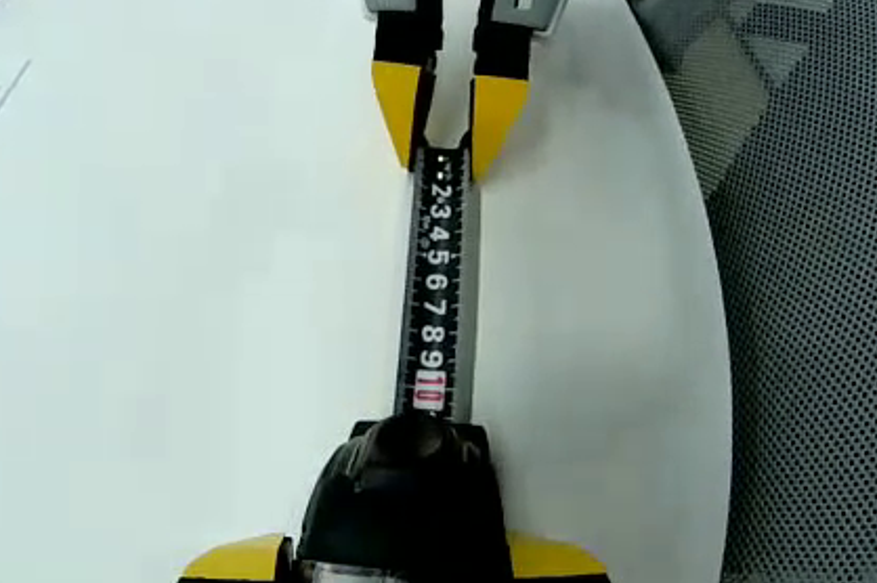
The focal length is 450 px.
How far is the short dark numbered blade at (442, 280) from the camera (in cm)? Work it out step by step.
Physical size ≈ 2.7 cm
Opposite edges: (408, 278), (475, 283)
Apparent size = √((475 - 408)² + (283 - 278)²) = 67 px
Depth = focal length × physical size / apparent size = 450 × 2.7 / 67 = 18.1 cm
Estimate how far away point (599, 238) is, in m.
0.179
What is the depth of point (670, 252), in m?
0.174
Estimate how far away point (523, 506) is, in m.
0.152
